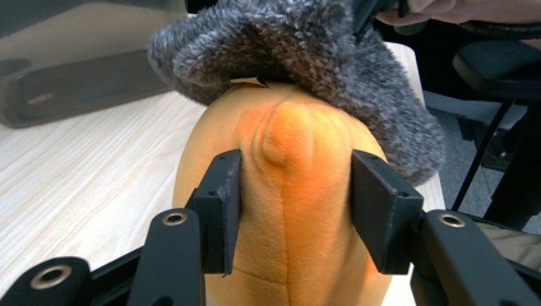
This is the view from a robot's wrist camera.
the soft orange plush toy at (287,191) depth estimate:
83 millimeters
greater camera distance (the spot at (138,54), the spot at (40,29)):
The spot at (138,54)
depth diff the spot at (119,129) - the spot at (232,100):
155 millimeters
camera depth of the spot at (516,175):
406 millimeters
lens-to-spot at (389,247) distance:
69 millimeters
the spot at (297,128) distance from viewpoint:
86 millimeters
